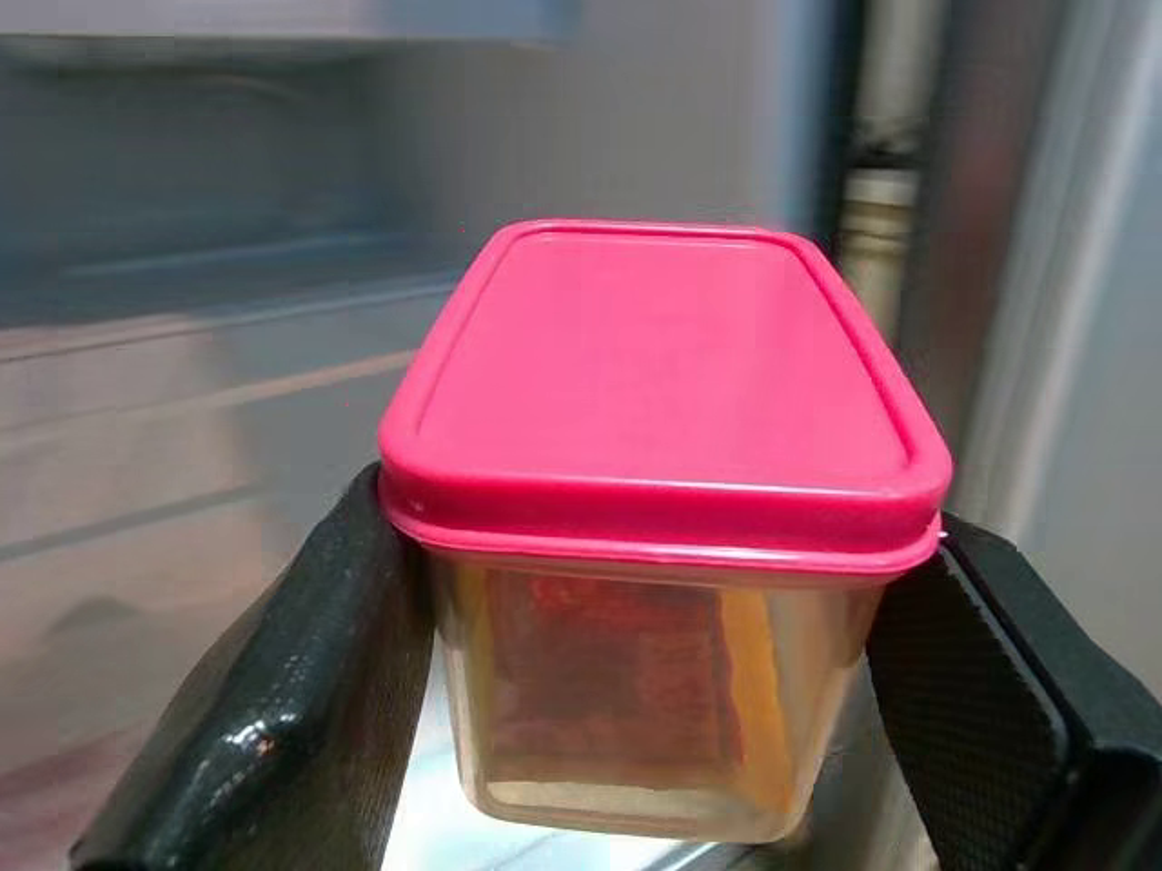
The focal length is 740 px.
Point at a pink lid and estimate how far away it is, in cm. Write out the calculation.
Pixel: (627, 391)
Edge pixels: (404, 378), (923, 409)
Size in the image = √((923 − 404)² + (409 − 378)²) = 520 px
Real size ≈ 6.0 cm
Distance = focal length × real size ÷ size in the image = 740 × 6.0 ÷ 520 = 8.5 cm
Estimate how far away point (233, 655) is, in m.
0.061
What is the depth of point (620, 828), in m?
0.110
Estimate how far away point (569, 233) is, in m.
0.135
